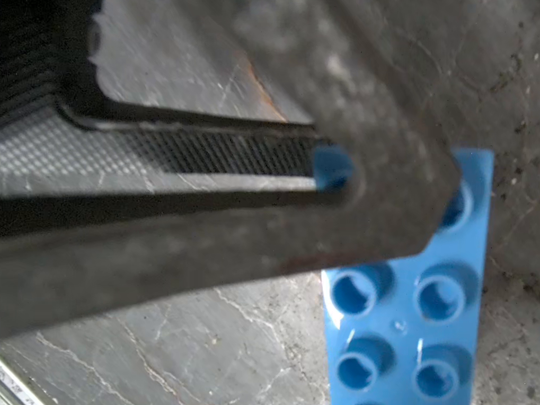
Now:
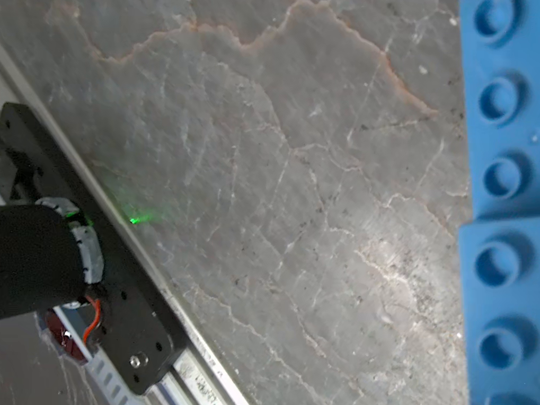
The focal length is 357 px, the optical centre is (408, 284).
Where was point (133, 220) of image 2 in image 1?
out of view
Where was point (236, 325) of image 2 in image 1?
[49, 348]
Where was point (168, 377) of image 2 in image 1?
out of view
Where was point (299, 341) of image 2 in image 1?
[139, 374]
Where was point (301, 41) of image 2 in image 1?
[122, 0]
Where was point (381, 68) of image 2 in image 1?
[239, 71]
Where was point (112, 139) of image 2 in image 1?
out of view
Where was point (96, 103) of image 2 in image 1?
out of view
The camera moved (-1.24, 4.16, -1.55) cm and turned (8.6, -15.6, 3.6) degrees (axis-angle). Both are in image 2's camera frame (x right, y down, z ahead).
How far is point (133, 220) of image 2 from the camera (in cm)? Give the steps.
In image 1: out of view, so can't triangulate
Estimated depth ≈ 22.9 cm
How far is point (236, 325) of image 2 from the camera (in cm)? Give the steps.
In image 1: (49, 348)
Lens distortion: small
Without the rotation = (49, 348) rotated by (-8.6, 15.6, -3.6) degrees = (202, 404)
Parallax in y = 404 - 325 = 79 px
Pixels from centre = 404 - 284 = 120 px
Depth = (focal length × move down - pixels from centre × move ahead) / parallax = (357 × 4.16 - 120 × (-1.55)) / 79 = (1485.12 - (-186)) / 79 = 1671.12 / 79 = 21.2 cm
